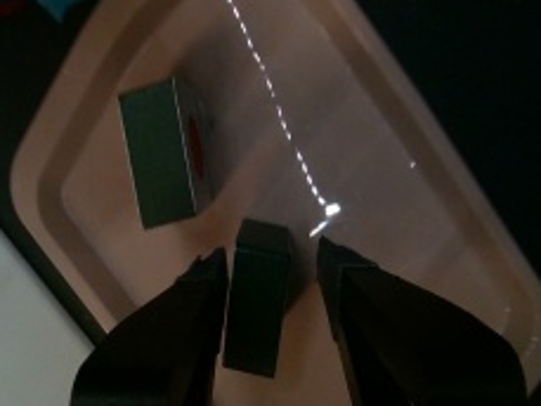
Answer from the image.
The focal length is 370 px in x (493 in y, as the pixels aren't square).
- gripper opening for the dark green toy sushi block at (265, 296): 0.02 m
